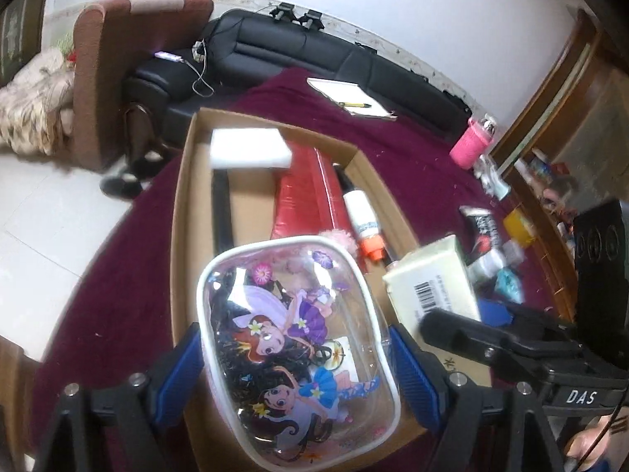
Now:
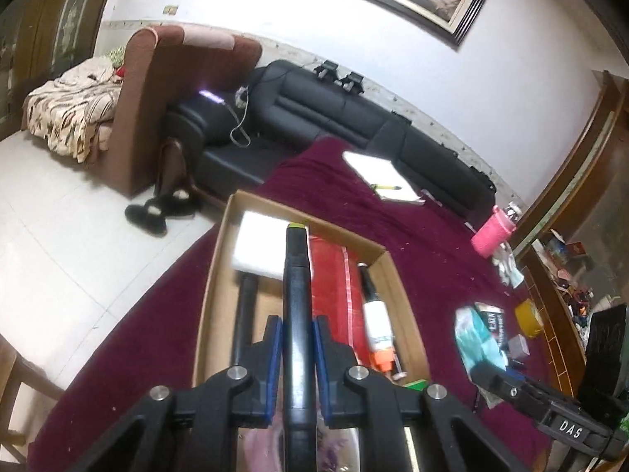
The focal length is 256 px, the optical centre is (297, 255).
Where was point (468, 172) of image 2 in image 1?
[441, 95]
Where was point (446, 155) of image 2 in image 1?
[416, 80]
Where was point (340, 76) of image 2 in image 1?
[298, 15]
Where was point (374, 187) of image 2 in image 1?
[342, 105]
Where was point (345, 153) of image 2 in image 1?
[310, 79]
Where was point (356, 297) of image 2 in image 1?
[334, 187]
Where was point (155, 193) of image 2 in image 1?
[126, 161]
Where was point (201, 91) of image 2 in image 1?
[157, 54]
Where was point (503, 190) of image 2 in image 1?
[479, 112]
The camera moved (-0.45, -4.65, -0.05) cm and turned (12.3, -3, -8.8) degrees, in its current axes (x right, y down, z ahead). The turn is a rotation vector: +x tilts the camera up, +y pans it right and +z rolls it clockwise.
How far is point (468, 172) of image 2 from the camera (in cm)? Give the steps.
Match in image 1: (441, 95)
Lens distortion: too large to triangulate
Depth by eye ≈ 137.1 cm
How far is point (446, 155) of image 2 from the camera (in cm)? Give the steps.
Match in image 1: (416, 80)
Lens distortion: too large to triangulate
Depth by eye ≈ 136.1 cm
